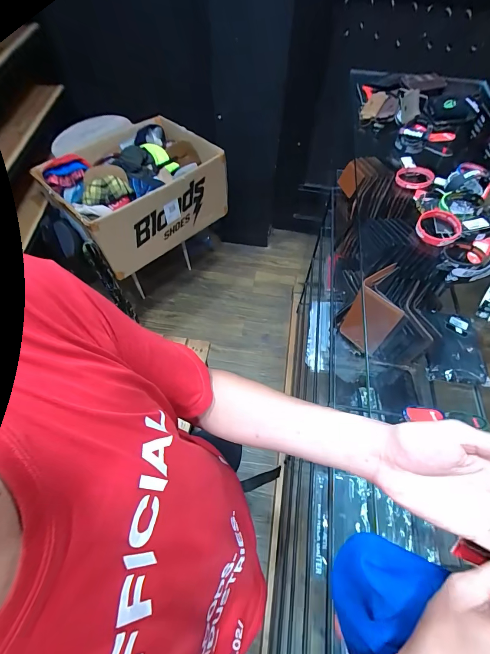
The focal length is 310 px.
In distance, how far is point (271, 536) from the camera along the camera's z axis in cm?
123.6

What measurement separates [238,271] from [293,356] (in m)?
0.705

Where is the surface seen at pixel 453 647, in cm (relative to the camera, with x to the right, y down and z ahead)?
(14.4, 22.2, 21.4)

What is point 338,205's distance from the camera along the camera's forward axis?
3.625 ft

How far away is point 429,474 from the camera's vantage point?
0.266m

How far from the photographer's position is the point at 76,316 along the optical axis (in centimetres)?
24.6

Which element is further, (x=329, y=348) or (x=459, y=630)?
(x=329, y=348)

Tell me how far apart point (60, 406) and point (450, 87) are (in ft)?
3.669

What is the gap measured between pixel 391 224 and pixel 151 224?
92.1 centimetres

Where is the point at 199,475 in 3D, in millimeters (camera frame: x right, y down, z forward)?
(-51, 166, 346)

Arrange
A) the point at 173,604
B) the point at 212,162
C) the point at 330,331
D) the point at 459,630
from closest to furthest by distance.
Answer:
1. the point at 459,630
2. the point at 173,604
3. the point at 330,331
4. the point at 212,162

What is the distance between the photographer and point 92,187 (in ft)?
3.807

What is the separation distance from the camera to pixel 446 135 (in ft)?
2.400

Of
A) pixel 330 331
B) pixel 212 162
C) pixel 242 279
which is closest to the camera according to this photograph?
pixel 330 331

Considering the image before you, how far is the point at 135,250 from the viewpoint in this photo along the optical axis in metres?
1.361

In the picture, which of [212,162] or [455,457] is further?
[212,162]

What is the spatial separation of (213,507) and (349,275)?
34.25 inches

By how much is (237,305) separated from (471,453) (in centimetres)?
165.3

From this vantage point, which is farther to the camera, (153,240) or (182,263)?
(182,263)

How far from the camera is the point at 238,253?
217.4cm

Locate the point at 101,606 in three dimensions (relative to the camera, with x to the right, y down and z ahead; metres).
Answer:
(-0.090, 0.174, 0.193)

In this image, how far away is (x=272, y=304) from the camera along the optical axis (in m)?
1.869

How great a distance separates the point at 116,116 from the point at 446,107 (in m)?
1.260
